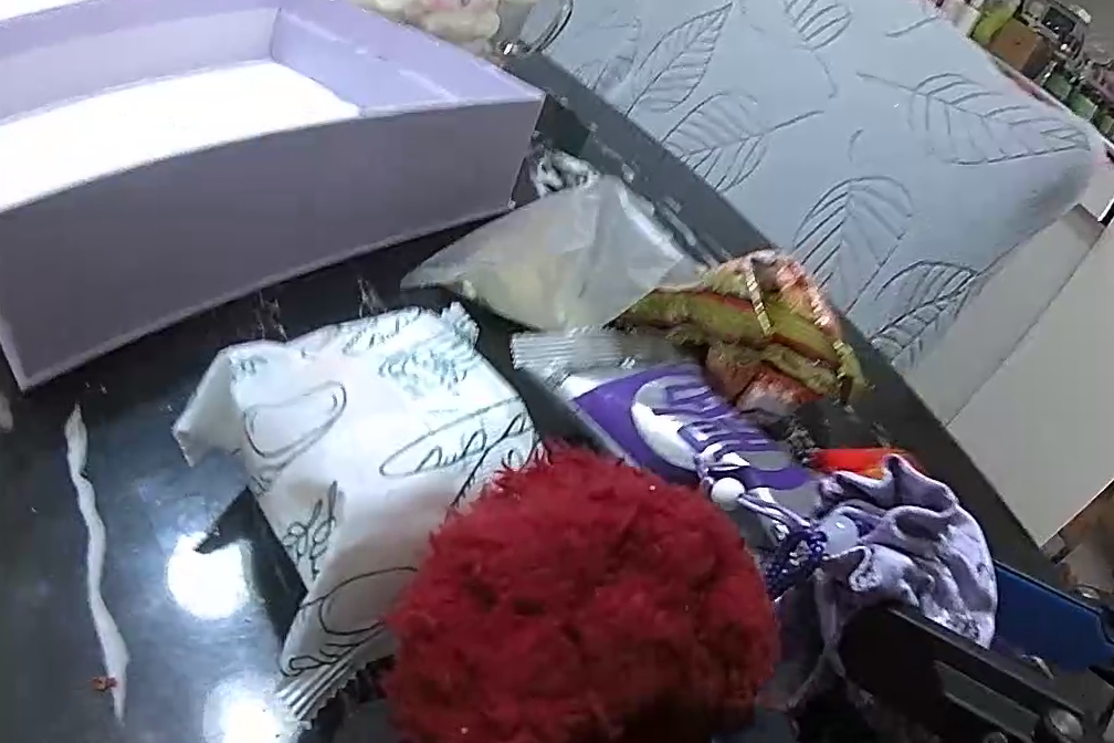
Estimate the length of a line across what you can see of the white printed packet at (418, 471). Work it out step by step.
Real size ≈ 5.2 cm
Edges: (272, 532), (533, 424)
Size in pixels = √((533 − 272)² + (532 − 424)²) = 282 px
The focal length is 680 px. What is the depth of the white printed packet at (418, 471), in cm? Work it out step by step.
Depth = focal length × real size / size in pixels = 680 × 5.2 / 282 = 12.5 cm
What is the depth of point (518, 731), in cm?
7.3
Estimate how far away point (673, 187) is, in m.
0.385
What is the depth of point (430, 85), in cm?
28.5
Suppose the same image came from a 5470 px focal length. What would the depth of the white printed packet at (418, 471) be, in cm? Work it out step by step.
Depth = focal length × real size / size in pixels = 5470 × 5.2 / 282 = 100.9 cm
